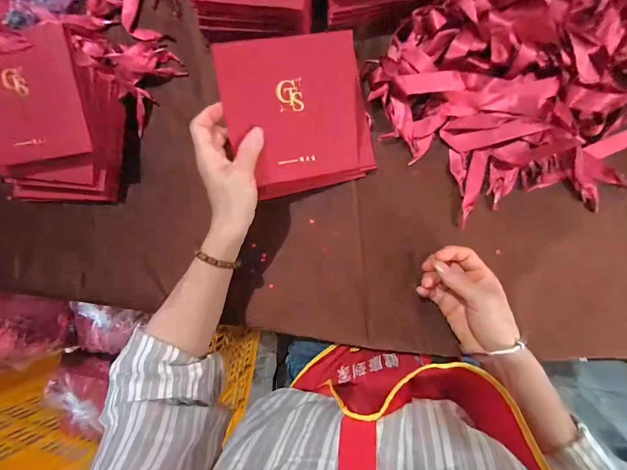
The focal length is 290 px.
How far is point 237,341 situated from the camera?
0.75m

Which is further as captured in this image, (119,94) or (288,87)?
(119,94)

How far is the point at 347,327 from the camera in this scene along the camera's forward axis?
0.36 meters

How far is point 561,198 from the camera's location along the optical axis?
0.34 meters

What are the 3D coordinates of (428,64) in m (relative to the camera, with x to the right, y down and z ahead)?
(0.133, -0.199, 0.340)

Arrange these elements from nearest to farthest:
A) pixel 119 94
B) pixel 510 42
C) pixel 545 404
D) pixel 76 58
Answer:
1. pixel 545 404
2. pixel 510 42
3. pixel 76 58
4. pixel 119 94

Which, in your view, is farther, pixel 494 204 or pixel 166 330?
pixel 494 204

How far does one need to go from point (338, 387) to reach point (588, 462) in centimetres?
24.1

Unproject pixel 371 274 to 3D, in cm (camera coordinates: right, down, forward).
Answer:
(7.2, 4.9, 36.1)

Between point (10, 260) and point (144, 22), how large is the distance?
52.6 centimetres

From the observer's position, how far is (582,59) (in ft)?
1.02

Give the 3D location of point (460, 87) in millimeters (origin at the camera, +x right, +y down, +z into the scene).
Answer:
(171, -172, 341)

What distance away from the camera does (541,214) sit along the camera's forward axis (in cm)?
33.9

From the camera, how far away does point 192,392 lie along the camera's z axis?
0.28 meters

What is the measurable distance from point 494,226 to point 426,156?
116 mm

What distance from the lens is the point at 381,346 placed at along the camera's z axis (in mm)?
351

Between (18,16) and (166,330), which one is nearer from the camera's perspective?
(166,330)

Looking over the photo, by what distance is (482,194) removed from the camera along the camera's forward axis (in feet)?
1.14

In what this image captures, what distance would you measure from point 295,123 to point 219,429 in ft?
1.05

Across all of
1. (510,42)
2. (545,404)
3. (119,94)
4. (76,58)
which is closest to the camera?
(545,404)

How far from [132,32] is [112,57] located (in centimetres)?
6.7

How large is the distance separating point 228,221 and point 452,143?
0.28m

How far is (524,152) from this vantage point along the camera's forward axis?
334mm
